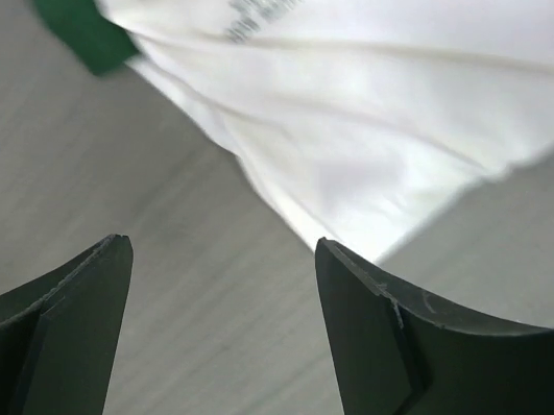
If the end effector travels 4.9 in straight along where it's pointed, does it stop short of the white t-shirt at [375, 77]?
No
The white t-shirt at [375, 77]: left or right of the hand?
Right
